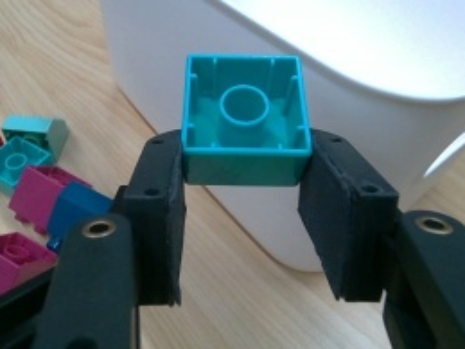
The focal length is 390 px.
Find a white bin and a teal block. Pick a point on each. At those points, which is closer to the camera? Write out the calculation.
White bin: at (422, 18), depth ~ 26.9 cm
Teal block: at (245, 134), depth ~ 9.8 cm
Depths: 9.8 < 26.9
Closer: teal block
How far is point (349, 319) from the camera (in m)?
0.218
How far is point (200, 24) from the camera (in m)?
0.177
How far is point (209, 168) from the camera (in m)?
0.097
